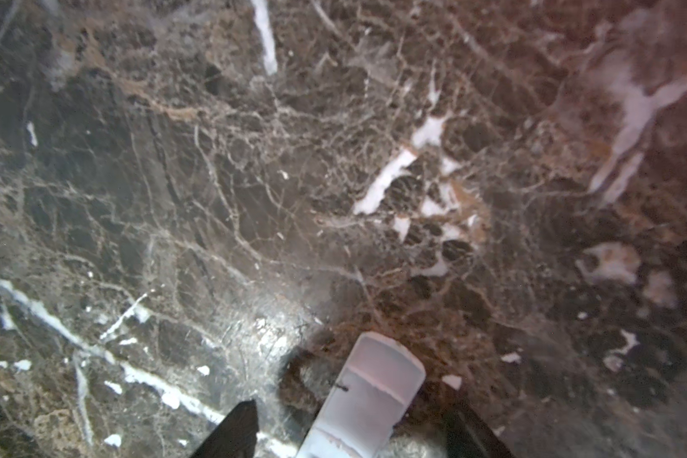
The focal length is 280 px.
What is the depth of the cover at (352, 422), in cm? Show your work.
Actual size: about 2.6 cm
Edge pixels: (322, 406), (387, 441)
Size in the image = sqrt((387 - 322)^2 + (441 - 406)^2) = 74 px
Distance = focal length * actual size / size in the image = 280 * 2.6 / 74 = 9.8 cm
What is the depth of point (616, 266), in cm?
8.5
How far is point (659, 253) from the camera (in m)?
0.083
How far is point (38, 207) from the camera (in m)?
0.120
